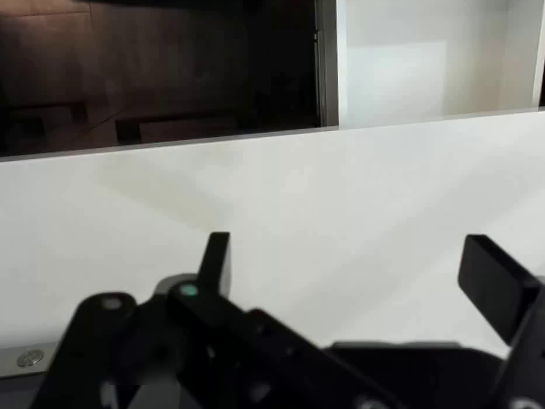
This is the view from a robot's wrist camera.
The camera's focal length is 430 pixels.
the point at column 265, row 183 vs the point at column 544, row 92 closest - The point at column 265, row 183.
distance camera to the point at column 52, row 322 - 62 cm.
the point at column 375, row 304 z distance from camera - 69 cm.
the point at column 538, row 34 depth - 67 cm.
